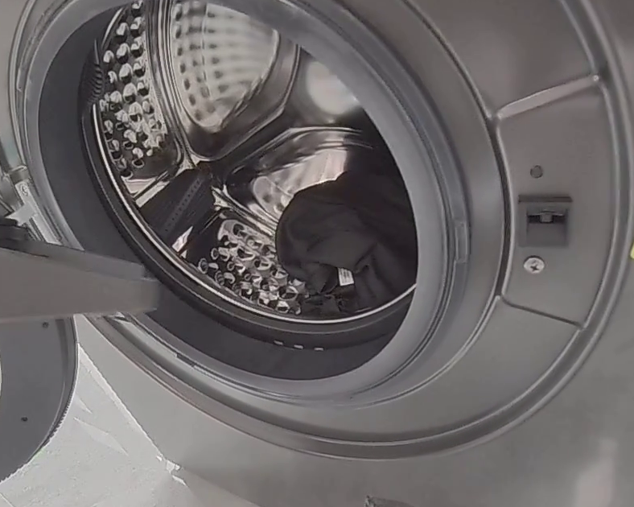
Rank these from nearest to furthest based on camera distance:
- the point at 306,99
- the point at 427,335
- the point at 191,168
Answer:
1. the point at 427,335
2. the point at 306,99
3. the point at 191,168

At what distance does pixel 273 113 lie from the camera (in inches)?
20.12

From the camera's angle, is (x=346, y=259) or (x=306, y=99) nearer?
(x=346, y=259)

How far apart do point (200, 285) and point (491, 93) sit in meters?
0.327

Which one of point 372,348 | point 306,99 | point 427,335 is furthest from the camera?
point 306,99

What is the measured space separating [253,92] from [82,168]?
0.825 feet

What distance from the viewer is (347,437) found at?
33.8cm

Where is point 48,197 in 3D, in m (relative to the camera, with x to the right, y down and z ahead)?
(-0.217, -0.052, 0.297)

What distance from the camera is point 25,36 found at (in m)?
0.205

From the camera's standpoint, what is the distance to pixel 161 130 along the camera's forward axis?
1.854 feet

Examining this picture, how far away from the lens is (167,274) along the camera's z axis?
398mm

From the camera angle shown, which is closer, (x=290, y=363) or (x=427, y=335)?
(x=427, y=335)

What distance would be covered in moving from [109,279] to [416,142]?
5.15 inches

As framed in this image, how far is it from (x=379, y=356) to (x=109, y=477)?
62.3 centimetres

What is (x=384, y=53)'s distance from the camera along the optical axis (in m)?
0.159

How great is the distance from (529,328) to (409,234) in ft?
0.567

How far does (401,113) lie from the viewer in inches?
6.68

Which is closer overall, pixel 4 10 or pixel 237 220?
pixel 4 10

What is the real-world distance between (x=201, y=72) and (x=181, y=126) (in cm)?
9.8

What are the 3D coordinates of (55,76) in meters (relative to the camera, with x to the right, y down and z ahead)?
(-0.162, -0.124, 0.229)

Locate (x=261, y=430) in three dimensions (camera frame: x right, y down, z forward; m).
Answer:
(-0.046, 0.169, 0.380)

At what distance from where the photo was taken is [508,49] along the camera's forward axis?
0.470 feet

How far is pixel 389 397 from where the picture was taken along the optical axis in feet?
0.919
